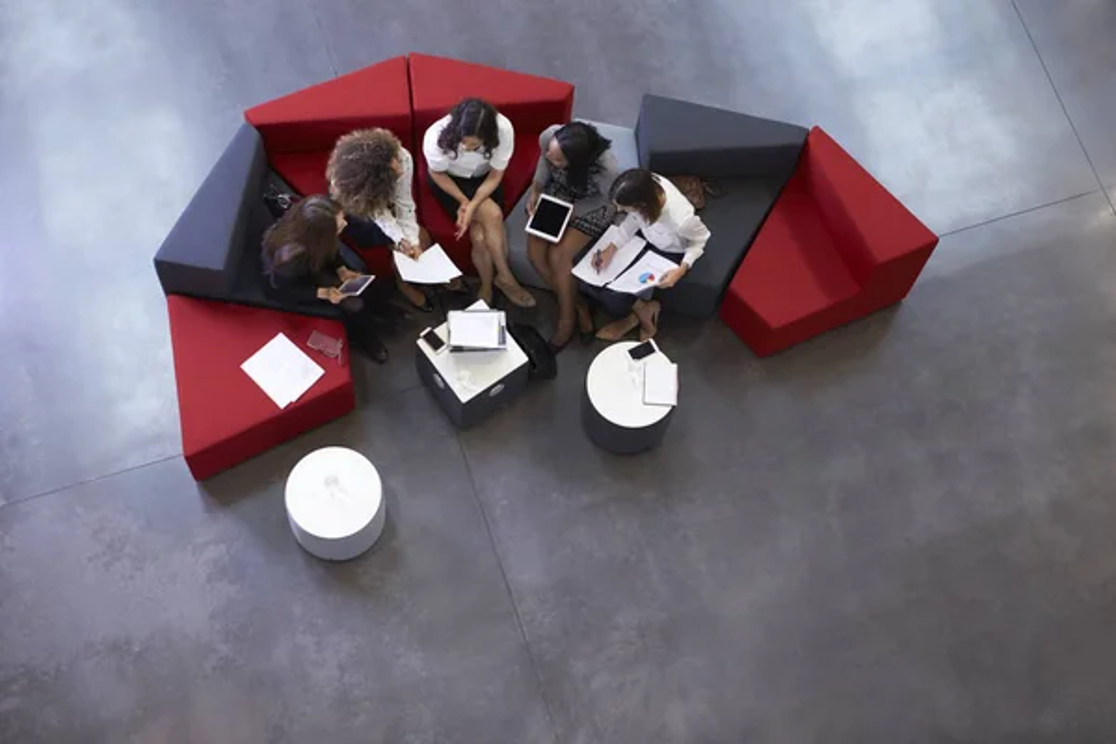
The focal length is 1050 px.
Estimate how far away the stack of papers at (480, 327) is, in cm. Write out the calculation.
Opposite edges: (447, 329), (506, 329)
Real size: about 26.4 cm
Apparent size = 506 - 447 = 59 px
Depth = focal length * real size / apparent size = 1050 * 26.4 / 59 = 469.8 cm
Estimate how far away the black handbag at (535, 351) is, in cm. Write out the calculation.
Opposite edges: (522, 323), (548, 379)
Real size: about 29.8 cm
Apparent size = sqrt((548 - 522)^2 + (379 - 323)^2) = 62 px
Depth = focal length * real size / apparent size = 1050 * 29.8 / 62 = 504.7 cm
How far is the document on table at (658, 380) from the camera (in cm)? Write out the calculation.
Opposite edges: (660, 353), (660, 406)
Real size: about 23.8 cm
Apparent size = 406 - 353 = 53 px
Depth = focal length * real size / apparent size = 1050 * 23.8 / 53 = 471.5 cm
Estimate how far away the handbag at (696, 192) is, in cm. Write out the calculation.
Opposite edges: (672, 175), (702, 209)
Real size: about 22.3 cm
Apparent size = sqrt((702 - 672)^2 + (209 - 175)^2) = 45 px
Depth = focal length * real size / apparent size = 1050 * 22.3 / 45 = 520.3 cm
